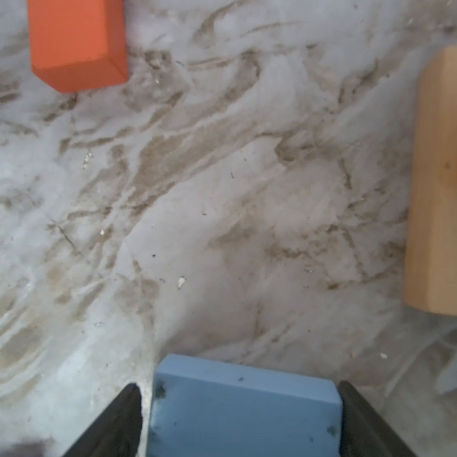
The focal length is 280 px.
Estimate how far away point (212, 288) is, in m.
0.10
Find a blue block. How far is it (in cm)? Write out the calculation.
Pixel: (242, 422)
Endpoints: (151, 407), (339, 440)
Size in the image = sqrt((339 - 151)^2 + (440 - 407)^2) = 191 px
Real size ≈ 5.9 cm
Distance = focal length * real size / size in the image = 280 * 5.9 / 191 = 8.6 cm
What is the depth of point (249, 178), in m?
0.10
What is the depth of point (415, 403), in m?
0.10
